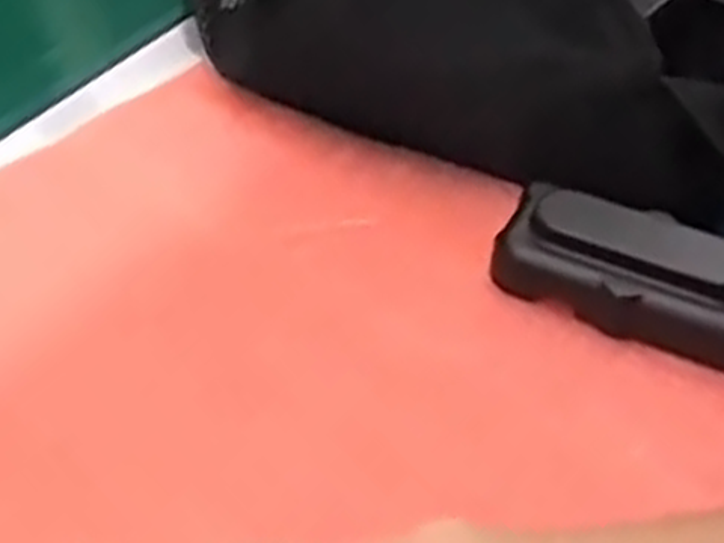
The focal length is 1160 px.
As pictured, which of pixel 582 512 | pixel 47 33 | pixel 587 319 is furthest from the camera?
pixel 47 33

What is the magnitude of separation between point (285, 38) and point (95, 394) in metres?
0.188

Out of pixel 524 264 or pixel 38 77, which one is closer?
pixel 524 264

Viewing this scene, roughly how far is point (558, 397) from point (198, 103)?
0.715 ft

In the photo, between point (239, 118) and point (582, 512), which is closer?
point (582, 512)

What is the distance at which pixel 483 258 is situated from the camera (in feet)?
1.441

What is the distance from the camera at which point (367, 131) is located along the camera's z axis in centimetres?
50.2

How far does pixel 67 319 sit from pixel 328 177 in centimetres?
12.0

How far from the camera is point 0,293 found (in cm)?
43.5

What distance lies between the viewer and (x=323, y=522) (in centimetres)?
37.6

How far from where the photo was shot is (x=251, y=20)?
1.695ft

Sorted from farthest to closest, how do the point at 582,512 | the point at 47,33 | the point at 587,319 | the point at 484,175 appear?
the point at 47,33
the point at 484,175
the point at 587,319
the point at 582,512

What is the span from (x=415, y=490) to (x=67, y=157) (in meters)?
0.220

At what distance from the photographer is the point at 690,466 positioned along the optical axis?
0.378 meters

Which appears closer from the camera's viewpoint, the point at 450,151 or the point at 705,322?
the point at 705,322

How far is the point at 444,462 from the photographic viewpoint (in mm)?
390

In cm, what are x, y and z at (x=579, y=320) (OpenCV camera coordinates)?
(8.0, 1.8, 41.9)

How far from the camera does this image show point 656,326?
406mm

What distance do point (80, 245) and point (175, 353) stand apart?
7.1 cm

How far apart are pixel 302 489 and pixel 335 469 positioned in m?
0.013

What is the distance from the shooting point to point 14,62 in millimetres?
1161

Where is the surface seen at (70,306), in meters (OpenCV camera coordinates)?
(-0.107, 0.013, 0.432)

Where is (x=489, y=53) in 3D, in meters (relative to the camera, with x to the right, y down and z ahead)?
(0.051, -0.087, 0.464)
